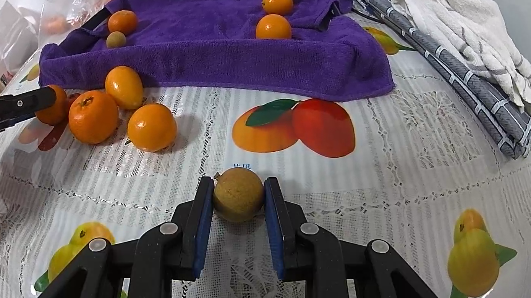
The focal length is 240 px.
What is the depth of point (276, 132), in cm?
15.5
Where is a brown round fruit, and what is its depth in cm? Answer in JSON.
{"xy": [239, 195], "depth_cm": 10.1}
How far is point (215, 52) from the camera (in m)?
0.170
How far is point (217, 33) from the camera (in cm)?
23.6
